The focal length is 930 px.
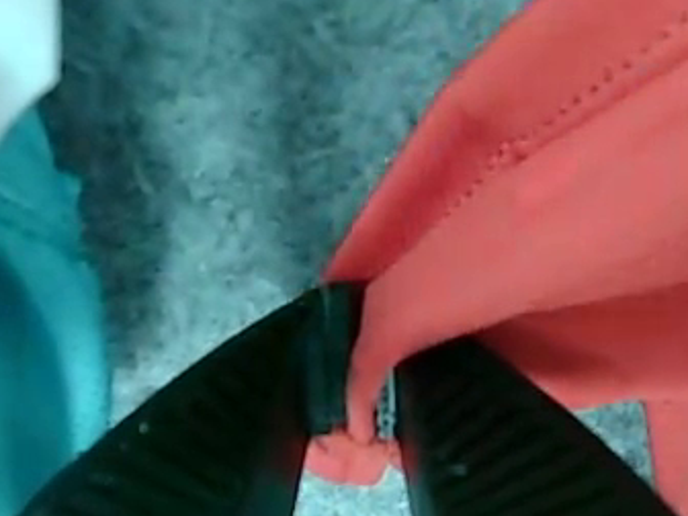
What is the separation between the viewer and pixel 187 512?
87 mm

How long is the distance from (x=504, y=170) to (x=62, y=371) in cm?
5.7

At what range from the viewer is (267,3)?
0.354ft

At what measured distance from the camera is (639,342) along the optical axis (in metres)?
0.124

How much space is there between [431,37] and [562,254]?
3.0 centimetres

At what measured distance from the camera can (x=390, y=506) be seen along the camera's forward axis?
0.147m

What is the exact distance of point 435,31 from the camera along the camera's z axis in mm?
109

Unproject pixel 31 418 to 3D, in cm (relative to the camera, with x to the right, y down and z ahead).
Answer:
(-3.4, 1.7, 10.8)

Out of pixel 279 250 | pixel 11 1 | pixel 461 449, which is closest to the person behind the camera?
pixel 11 1

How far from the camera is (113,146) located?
11.8cm

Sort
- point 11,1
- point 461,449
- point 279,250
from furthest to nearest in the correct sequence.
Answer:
1. point 279,250
2. point 461,449
3. point 11,1

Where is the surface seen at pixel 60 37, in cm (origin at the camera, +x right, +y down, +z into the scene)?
(-3.4, -2.6, 11.1)

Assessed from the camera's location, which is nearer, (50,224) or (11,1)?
(11,1)

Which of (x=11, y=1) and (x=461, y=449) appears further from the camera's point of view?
(x=461, y=449)

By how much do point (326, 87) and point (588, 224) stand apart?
36mm

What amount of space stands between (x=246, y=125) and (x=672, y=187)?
5.2cm

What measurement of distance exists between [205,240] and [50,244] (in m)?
0.025

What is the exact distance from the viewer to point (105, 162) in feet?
0.393

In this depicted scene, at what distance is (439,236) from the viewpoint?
0.118 m

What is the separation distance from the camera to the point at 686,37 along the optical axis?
0.104 metres

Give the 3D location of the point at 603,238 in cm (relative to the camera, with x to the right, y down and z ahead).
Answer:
(3.1, -0.2, 10.9)

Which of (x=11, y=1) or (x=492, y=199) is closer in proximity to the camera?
(x=11, y=1)
